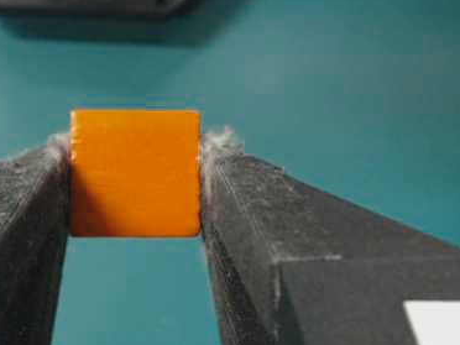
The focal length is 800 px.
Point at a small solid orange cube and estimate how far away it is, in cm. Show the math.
Location: (134, 172)
Opposite edges: (134, 110), (134, 236)
Size in the image = 236 - 110 = 126 px
Physical size ≈ 2.5 cm
Depth = focal length * physical size / size in the image = 800 * 2.5 / 126 = 15.9 cm
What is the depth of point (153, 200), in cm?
15.7
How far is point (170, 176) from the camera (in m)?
0.16
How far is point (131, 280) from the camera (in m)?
0.31
